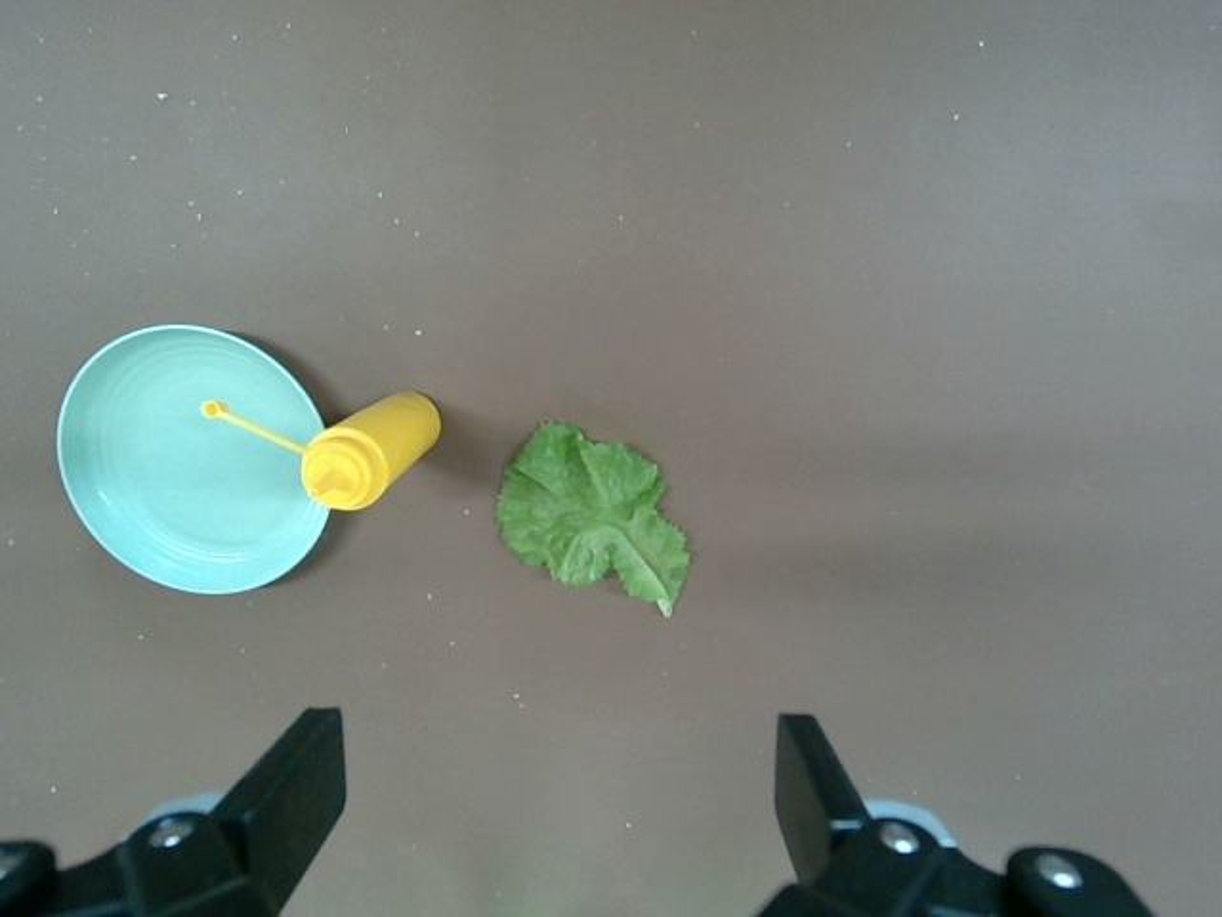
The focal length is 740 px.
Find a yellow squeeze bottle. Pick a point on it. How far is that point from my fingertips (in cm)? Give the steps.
Where the fingertips would meet: at (567, 731), depth ≈ 16.4 cm
Yellow squeeze bottle: at (354, 459), depth ≈ 39.5 cm
Ahead = object depth - fingertip depth = 39.5 - 16.4 = 23.1 cm
Right of the fingertips ≈ -12.9 cm
Down from the fingertips ≈ -6.1 cm
Total distance = √(ahead² + right² + down²) = √(23.1² + (-12.9)² + (-6.1)²) = 27.2 cm
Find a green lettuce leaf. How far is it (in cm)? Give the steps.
Location: (579, 516)
Edges: (504, 480), (687, 548)
Apparent span = √((687 - 504)² + (548 - 480)²) = 195 px
Physical span ≈ 14.6 cm
Distance from the camera = focal length · physical span / apparent span = 740 · 14.6 / 195 = 55.4 cm
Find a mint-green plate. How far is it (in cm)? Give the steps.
Location: (201, 505)
Edges: (182, 326), (199, 591)
Apparent span = √((199 - 182)² + (591 - 326)²) = 266 px
Physical span ≈ 19.6 cm
Distance from the camera = focal length · physical span / apparent span = 740 · 19.6 / 266 = 54.5 cm
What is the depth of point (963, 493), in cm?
54.9
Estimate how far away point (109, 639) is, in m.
0.587
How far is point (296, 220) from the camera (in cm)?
50.9
